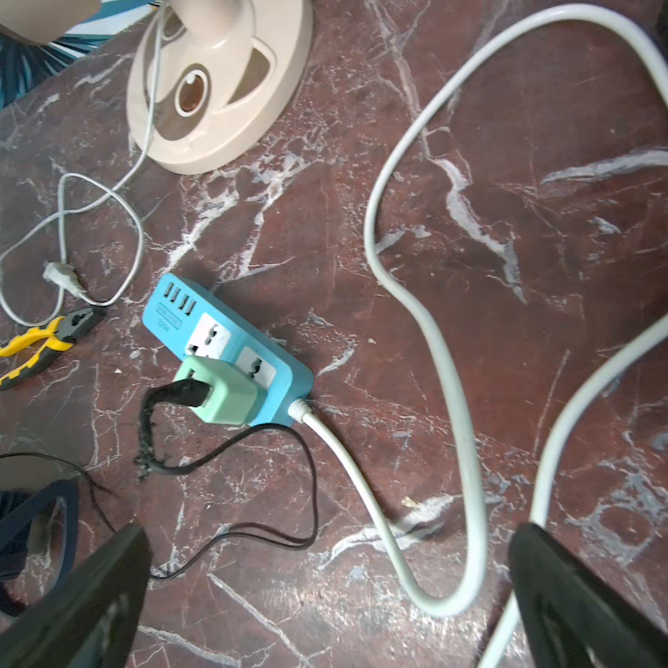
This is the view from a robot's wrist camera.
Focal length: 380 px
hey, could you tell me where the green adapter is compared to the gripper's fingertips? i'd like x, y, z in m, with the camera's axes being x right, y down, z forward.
(-0.062, -0.015, 0.127)
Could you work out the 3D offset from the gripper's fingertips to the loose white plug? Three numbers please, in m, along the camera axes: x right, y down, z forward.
(-0.294, -0.106, 0.320)
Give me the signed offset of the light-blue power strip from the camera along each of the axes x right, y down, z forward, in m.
(-0.078, 0.009, 0.285)
